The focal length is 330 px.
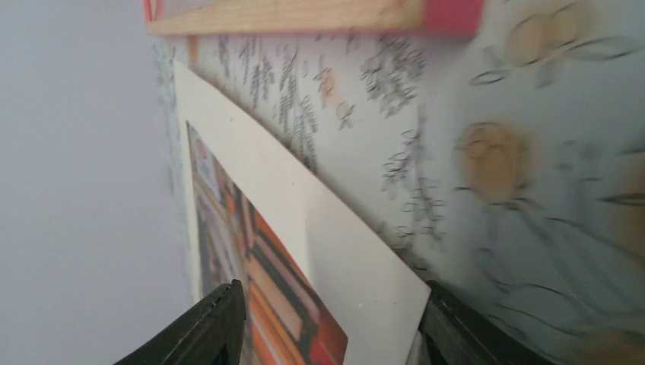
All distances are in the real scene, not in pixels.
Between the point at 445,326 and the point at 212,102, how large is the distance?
215mm

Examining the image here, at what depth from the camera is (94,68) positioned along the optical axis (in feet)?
1.528

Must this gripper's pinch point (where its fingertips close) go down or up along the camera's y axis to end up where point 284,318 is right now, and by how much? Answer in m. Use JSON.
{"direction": "down", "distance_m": 0.043}

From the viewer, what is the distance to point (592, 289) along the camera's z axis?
62 mm

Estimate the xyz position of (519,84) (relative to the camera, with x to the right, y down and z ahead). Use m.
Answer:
(0.040, -0.020, 0.067)

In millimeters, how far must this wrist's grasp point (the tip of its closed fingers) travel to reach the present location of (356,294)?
28

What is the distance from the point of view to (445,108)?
3.25 inches

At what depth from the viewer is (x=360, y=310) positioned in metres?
0.119

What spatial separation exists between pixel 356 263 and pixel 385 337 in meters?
0.026

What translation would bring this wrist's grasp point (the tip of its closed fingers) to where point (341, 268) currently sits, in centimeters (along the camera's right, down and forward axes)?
(0.5, -0.1, 3.2)

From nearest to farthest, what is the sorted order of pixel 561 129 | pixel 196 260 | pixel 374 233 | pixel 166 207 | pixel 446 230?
pixel 561 129 < pixel 446 230 < pixel 374 233 < pixel 196 260 < pixel 166 207

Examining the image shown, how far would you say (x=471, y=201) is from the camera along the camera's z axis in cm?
8.1

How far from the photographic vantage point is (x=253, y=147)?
0.603ft

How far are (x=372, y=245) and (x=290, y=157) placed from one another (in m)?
0.060

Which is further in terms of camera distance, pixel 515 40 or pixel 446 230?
pixel 446 230

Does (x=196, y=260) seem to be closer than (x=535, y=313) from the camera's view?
No

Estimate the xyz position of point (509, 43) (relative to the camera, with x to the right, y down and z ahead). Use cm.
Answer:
(3.8, -2.8, 6.7)

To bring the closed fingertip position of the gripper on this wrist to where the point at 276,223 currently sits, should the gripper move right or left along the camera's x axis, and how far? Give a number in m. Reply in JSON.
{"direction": "left", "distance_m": 0.027}

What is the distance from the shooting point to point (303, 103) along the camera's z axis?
0.460ft

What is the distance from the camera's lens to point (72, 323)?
503mm

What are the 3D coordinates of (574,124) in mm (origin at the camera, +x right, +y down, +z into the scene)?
(46, -11, 60)

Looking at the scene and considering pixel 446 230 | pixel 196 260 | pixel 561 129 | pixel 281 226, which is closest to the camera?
pixel 561 129

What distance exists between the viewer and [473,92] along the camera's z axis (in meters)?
0.076

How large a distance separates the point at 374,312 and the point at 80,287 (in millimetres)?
564

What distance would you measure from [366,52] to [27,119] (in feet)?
1.732

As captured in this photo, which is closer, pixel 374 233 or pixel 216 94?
pixel 374 233
